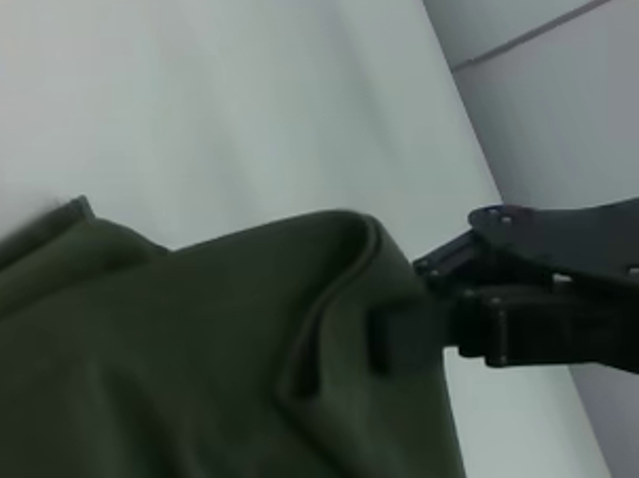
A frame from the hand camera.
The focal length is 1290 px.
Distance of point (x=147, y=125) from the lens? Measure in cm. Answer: Depth: 46.2 cm.
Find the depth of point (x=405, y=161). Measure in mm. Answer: 683 mm.
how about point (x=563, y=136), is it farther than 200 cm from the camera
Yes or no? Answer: no
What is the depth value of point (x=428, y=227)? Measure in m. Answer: Somewhere near 0.678 m.
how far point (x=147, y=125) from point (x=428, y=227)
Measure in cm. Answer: approx 24.9 cm
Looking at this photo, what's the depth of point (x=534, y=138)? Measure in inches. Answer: That's 32.5 in.
